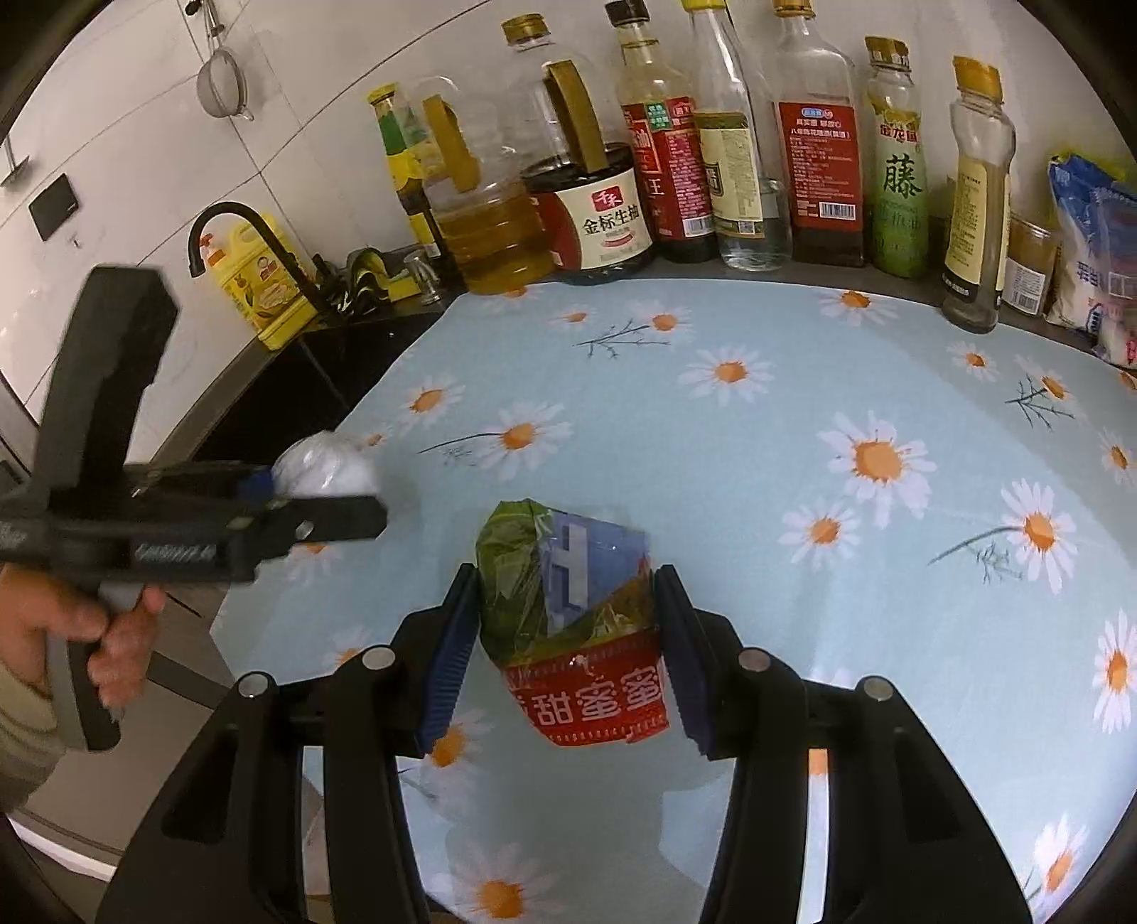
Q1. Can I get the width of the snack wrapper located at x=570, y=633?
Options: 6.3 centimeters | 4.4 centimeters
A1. 4.4 centimeters

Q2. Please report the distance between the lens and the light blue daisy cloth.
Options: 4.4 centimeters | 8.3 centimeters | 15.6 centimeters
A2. 15.6 centimeters

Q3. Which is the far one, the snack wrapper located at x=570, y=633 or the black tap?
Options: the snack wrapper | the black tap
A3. the black tap

